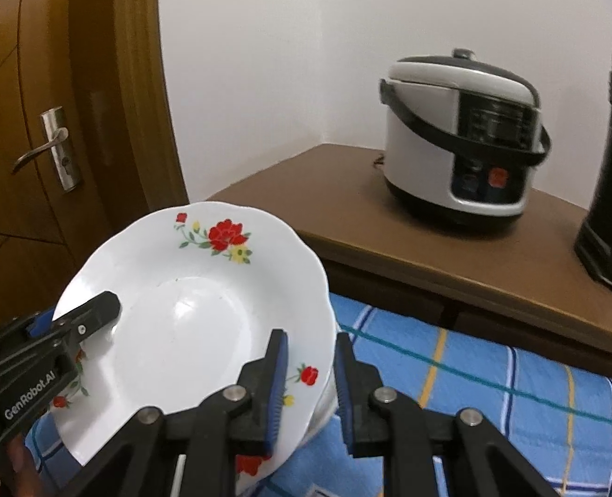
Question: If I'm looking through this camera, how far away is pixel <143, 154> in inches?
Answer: 12.1 in

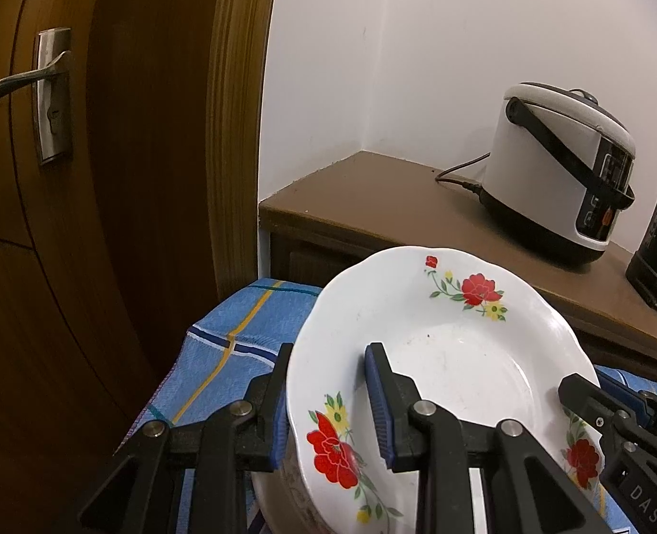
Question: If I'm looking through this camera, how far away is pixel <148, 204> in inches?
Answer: 9.6 in

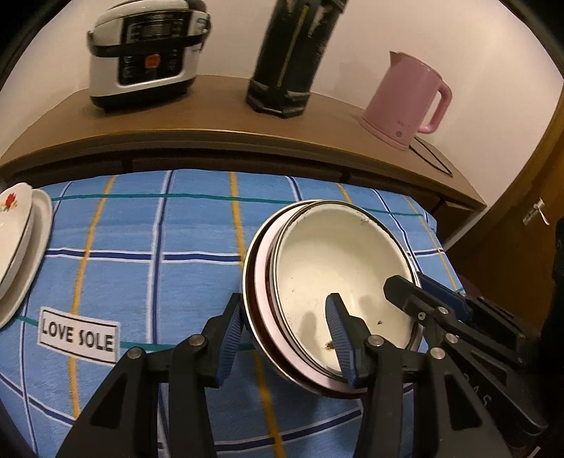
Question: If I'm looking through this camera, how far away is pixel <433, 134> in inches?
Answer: 28.1 in

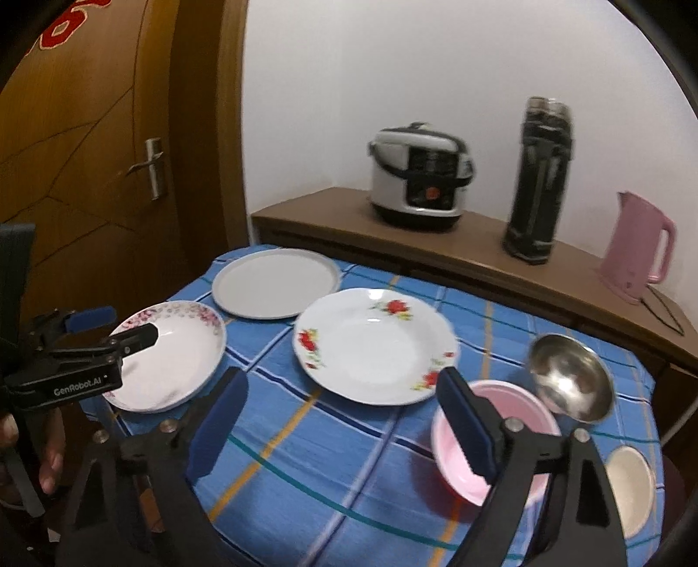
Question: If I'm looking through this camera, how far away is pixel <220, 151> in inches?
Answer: 17.3 in

